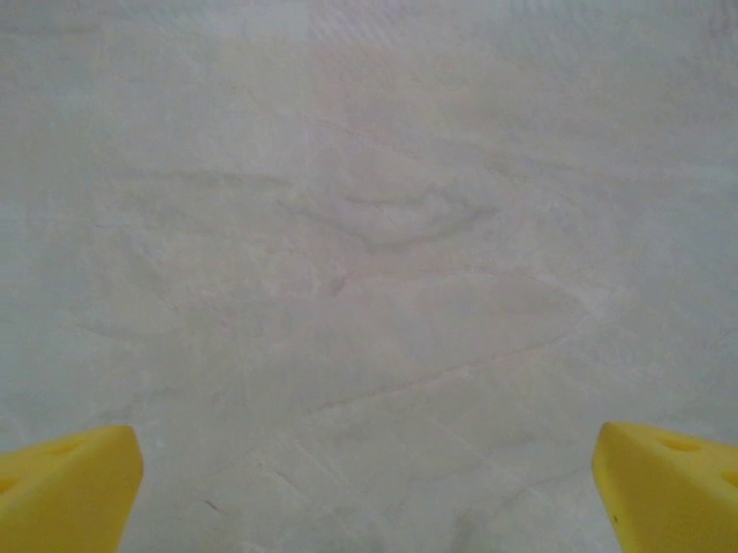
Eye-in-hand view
### What distance separates the surface at (400, 274) from the camera?
189 millimeters

### Farther one, the surface at (261, 464) or the surface at (149, 161)?
the surface at (149, 161)

### Which one is farther, camera-wise: the surface at (389, 294) or the surface at (218, 522)?
the surface at (389, 294)

### How long would a straight line from the surface at (577, 158) to the surface at (261, 464) be?
209 millimeters

